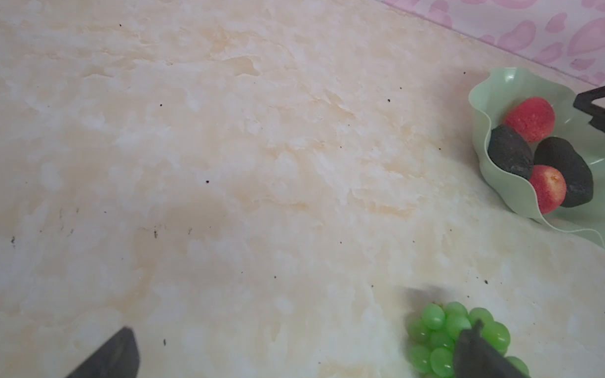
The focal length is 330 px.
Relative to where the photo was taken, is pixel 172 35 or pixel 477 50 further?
pixel 477 50

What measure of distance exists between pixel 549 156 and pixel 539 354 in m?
0.21

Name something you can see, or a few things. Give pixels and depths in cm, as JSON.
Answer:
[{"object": "green grapes", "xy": [442, 339], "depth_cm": 28.0}]

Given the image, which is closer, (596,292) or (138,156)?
(138,156)

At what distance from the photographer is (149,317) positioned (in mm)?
246

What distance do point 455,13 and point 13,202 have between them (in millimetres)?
651

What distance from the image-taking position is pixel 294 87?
38.3 cm

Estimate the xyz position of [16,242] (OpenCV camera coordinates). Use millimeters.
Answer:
(-205, 35, 237)

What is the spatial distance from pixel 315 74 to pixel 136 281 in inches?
11.17

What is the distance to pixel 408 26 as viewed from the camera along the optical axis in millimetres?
511

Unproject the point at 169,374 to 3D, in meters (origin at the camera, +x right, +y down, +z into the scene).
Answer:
(-0.091, 0.117, 0.237)

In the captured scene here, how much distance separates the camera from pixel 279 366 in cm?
26.1

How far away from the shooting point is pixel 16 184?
0.822 feet

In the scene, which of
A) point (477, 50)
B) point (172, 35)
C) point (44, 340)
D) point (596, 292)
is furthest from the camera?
point (477, 50)

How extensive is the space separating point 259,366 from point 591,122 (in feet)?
1.34

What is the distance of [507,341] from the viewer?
265 millimetres

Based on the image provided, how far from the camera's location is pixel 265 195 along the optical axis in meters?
0.31

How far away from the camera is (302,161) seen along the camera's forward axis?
1.125 feet
